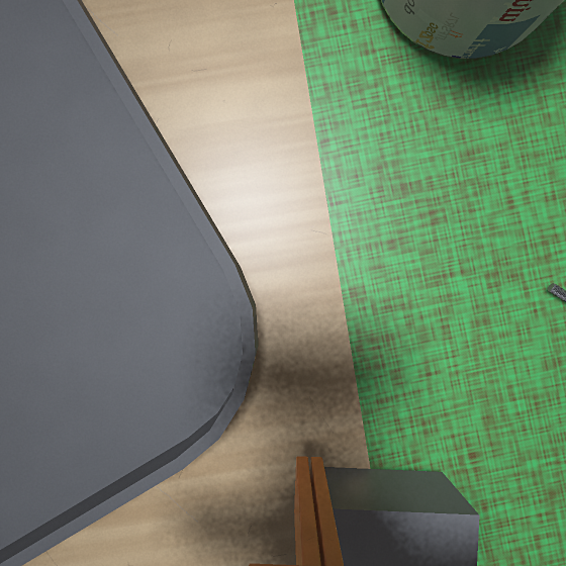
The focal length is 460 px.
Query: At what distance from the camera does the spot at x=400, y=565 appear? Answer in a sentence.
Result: Looking through the camera, the spot at x=400, y=565 is about 14.9 centimeters away.
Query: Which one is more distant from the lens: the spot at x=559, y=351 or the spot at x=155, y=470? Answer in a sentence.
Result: Ranking the spot at x=559, y=351 and the spot at x=155, y=470 by depth, the farther comes out as the spot at x=559, y=351.
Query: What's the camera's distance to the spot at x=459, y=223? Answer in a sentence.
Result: The camera sees the spot at x=459, y=223 at a depth of 18.7 centimeters.
